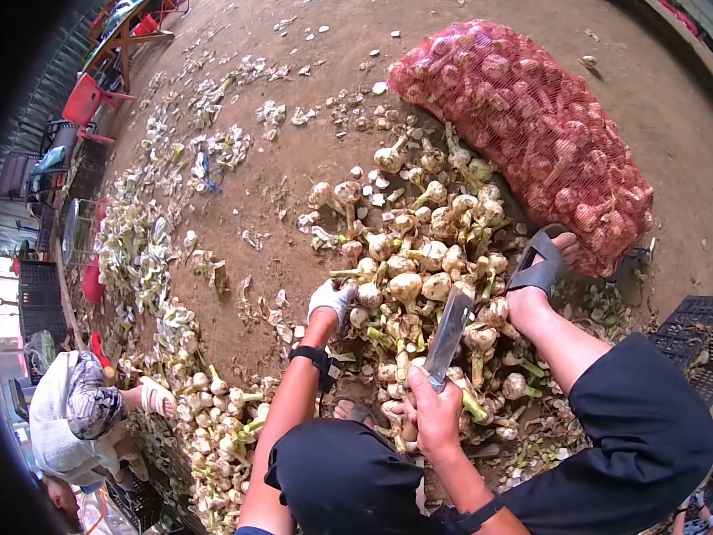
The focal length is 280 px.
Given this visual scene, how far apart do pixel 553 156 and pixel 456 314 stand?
37.8 cm

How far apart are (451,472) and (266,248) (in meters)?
0.66

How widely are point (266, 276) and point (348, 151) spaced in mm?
392

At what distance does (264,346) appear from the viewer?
70.7 cm

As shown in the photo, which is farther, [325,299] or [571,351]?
[325,299]

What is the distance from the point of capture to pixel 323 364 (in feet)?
1.47

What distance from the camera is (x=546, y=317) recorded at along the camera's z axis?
39.9 centimetres

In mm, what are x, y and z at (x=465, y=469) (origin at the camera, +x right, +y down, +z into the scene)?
(125, 253, 253)

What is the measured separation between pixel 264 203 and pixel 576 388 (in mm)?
809

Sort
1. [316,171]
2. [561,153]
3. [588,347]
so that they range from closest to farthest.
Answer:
[588,347] < [561,153] < [316,171]

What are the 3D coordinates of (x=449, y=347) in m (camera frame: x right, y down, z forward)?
(0.121, 0.106, 0.339)

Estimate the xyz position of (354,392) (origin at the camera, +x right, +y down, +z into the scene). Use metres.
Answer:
(-0.012, 0.309, 0.634)

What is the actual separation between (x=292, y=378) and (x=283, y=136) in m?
0.67

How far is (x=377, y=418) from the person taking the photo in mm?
612

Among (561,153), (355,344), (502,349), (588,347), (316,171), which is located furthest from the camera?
(316,171)

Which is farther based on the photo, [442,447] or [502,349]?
[502,349]

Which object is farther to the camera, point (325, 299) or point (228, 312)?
point (228, 312)

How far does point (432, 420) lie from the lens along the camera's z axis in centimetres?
30.0

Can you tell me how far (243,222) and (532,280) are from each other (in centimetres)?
75.5

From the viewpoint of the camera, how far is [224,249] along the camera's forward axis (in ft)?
2.49

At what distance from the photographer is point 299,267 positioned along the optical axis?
2.274ft

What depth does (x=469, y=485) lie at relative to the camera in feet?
0.79

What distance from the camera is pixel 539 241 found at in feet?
1.58
